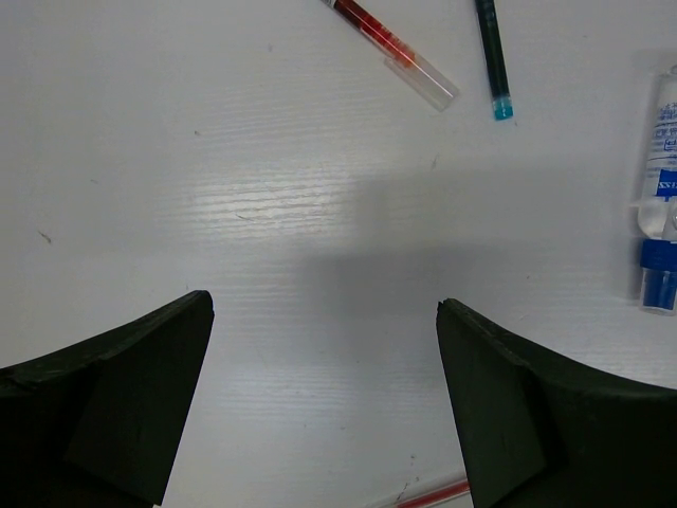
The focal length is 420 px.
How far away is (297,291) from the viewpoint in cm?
25.2

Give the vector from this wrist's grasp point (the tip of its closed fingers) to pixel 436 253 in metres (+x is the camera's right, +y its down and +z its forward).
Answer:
(0.064, -0.019, 0.096)

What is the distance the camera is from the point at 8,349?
0.878ft

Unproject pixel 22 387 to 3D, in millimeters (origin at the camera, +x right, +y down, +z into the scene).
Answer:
(-50, 20, 65)

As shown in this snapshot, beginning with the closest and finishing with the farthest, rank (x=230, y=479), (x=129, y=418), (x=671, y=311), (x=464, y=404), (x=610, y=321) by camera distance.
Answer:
(x=129, y=418)
(x=464, y=404)
(x=671, y=311)
(x=610, y=321)
(x=230, y=479)

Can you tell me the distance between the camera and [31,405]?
64 millimetres

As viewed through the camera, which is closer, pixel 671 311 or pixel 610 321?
pixel 671 311

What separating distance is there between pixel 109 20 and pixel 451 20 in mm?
196

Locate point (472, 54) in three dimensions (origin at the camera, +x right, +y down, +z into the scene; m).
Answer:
(0.075, -0.114, 0.231)

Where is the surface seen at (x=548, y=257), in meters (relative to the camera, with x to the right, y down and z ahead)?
(0.123, 0.000, 0.242)

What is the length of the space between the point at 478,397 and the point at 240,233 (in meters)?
0.18

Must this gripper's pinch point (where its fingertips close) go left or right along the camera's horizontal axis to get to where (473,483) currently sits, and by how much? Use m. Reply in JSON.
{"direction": "right", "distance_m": 0.042}

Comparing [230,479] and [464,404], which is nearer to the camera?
[464,404]

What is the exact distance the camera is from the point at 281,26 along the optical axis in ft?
0.77

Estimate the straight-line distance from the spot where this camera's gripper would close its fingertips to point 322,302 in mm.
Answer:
104

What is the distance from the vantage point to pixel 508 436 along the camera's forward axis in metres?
0.09

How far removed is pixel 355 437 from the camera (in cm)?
26.2

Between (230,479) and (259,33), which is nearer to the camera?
(259,33)

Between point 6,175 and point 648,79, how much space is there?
1.246 feet

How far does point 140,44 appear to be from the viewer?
23.9 cm

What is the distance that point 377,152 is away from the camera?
0.787 feet

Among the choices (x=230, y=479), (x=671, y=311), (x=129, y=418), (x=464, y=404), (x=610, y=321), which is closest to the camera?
(x=129, y=418)

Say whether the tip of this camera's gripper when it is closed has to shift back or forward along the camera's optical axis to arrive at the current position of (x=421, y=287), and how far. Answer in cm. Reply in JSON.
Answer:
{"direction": "forward", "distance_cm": 9.9}

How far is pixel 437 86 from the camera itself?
23.3 cm

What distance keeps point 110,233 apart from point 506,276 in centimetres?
24.1

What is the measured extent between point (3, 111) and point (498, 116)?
29.3cm

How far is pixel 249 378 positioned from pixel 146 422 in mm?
162
